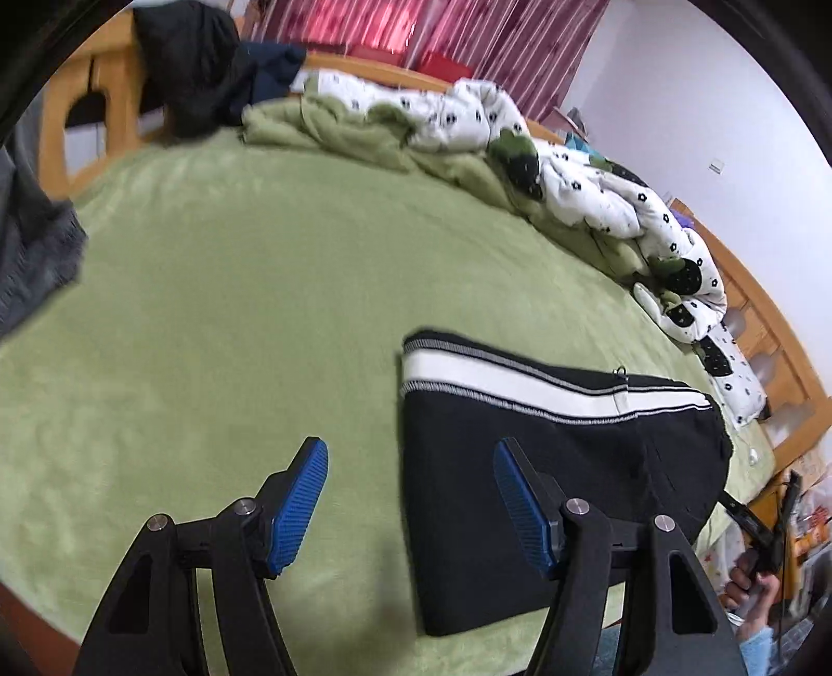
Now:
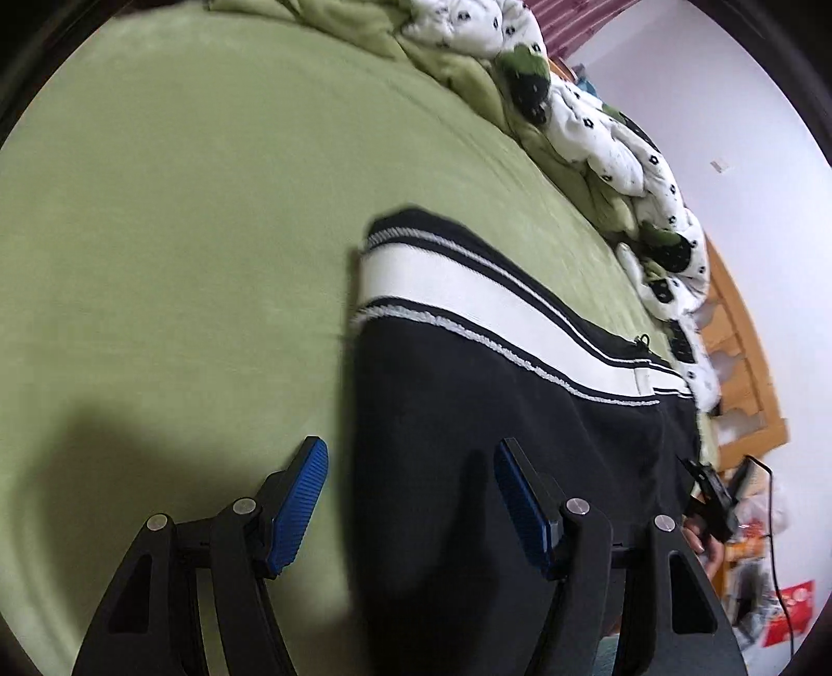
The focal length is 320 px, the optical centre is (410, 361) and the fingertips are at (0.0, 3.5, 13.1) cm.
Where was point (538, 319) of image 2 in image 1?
[513, 376]
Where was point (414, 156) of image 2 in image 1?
[432, 271]
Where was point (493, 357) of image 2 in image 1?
[478, 404]
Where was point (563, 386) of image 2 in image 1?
[543, 416]
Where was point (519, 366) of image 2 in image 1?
[501, 411]
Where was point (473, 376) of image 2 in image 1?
[466, 421]
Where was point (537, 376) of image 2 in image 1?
[516, 416]
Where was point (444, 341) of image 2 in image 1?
[445, 400]
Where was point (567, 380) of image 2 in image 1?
[545, 412]
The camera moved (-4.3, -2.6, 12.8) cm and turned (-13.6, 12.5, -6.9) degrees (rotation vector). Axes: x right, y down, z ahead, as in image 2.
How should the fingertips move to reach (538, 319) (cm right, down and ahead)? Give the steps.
In image 1: (513, 376)
Lens distortion: small
Without the rotation = (513, 376) rotated by (13.6, -12.5, 6.9) degrees = (443, 308)
Disparity in x = 443 - 538 = -95 px
Pixels from centre = 443 - 410 = 33 px
Depth = (focal length · move right - pixels from centre · move ahead) / disparity = (320 · (-4.3) - 33 · 12.8) / (-95) = (-1376 - 422.4) / (-95) = -1798.4 / (-95) = 18.9 cm
Right of the camera ≈ 8.0 cm
Down from the camera ≈ -2.6 cm
Offset = (right, down, depth) - fingertips = (8.0, -2.6, 18.9) - (0.0, 3.5, 13.1) = (8.0, -6.1, 5.8) cm
Between the fingers? no
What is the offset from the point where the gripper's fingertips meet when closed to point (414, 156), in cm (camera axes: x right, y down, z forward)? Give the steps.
In image 1: (432, 271)
Lens distortion: significant, but it mostly cancels in the depth
Without the rotation = (432, 271) rotated by (13.6, -12.5, 6.9) degrees = (377, 180)
Disparity in x = 377 - 414 = -37 px
Pixels from centre = 377 - 410 = -33 px
Depth = (focal length · move right - pixels from centre · move ahead) / disparity = (320 · (-4.3) - (-33) · 12.8) / (-37) = (-1376 - (-422.4)) / (-37) = -953.6 / (-37) = 25.8 cm
Right of the camera ≈ 0.3 cm
Down from the camera ≈ -19.4 cm
Offset = (right, down, depth) - fingertips = (0.3, -19.4, 25.8) - (0.0, 3.5, 13.1) = (0.3, -22.9, 12.7) cm
Between the fingers? no
